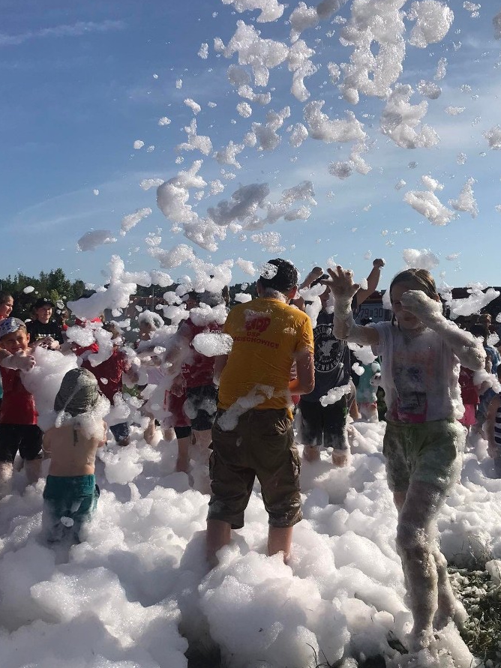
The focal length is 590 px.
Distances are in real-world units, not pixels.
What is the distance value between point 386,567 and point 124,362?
3.82m

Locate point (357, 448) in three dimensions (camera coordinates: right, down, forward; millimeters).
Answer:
(1267, 1359, 7060)

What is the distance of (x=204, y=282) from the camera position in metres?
5.27

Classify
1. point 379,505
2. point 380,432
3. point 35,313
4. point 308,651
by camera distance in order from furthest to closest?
point 380,432, point 35,313, point 379,505, point 308,651

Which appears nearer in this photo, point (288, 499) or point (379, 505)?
point (288, 499)

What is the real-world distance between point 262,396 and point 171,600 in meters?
1.19

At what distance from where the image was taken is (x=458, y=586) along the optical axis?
363 cm

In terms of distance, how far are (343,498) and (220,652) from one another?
252 cm

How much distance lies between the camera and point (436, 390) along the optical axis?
3.11 meters

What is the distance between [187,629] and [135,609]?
288mm

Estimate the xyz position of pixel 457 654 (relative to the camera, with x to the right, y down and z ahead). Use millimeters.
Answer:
(983, 1525, 2870)

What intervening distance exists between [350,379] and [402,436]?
3.05 metres

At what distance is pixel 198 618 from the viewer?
10.2ft

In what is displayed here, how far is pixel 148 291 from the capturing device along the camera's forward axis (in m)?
6.78

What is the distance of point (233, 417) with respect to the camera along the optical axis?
3.49m

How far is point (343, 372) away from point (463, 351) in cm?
322

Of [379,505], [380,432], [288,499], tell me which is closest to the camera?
[288,499]

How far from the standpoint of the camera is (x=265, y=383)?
11.4ft

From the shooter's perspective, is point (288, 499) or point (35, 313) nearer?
point (288, 499)

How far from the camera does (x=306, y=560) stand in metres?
3.66

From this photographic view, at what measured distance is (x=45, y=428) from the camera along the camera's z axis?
4.09m

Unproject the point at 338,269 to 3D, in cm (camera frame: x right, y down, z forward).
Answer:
(48, -35, 320)

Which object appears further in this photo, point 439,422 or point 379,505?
point 379,505
